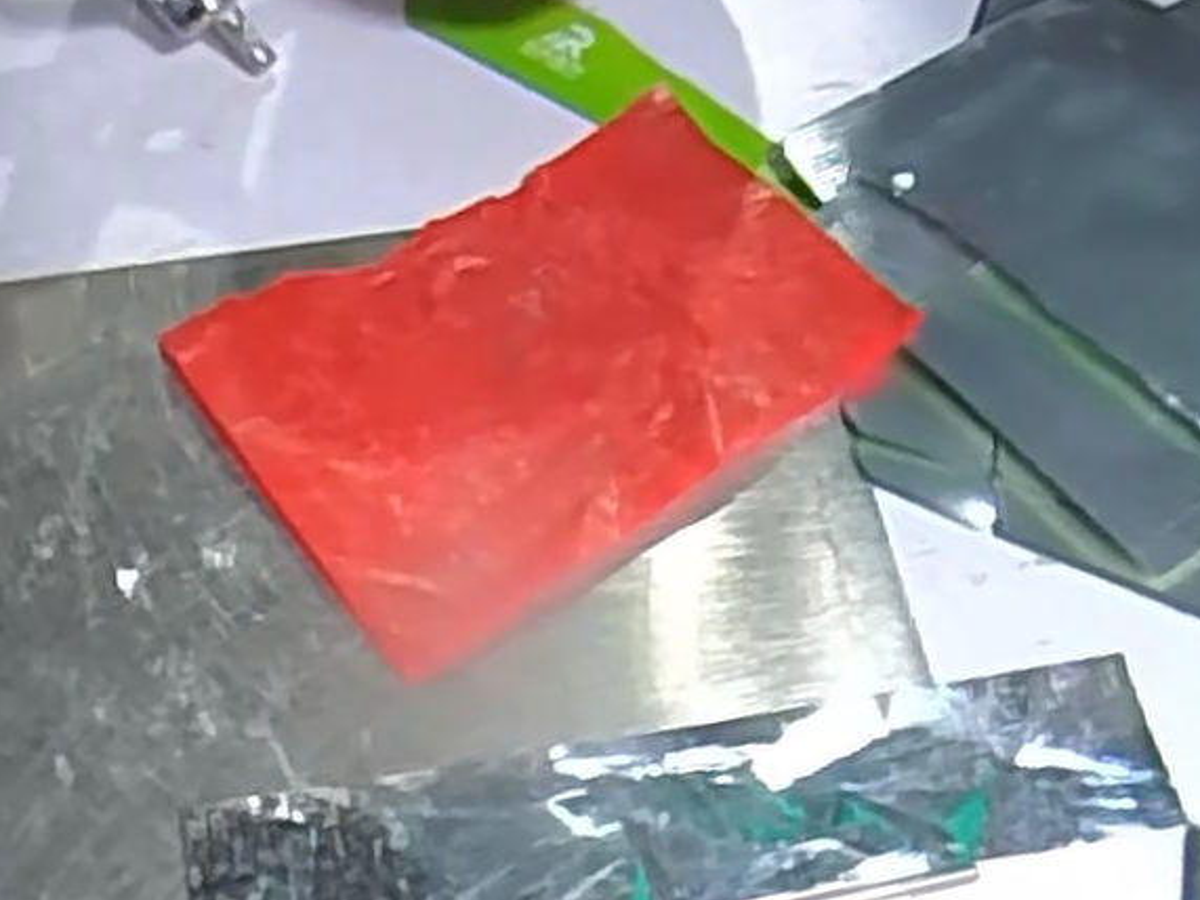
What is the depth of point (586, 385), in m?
0.200
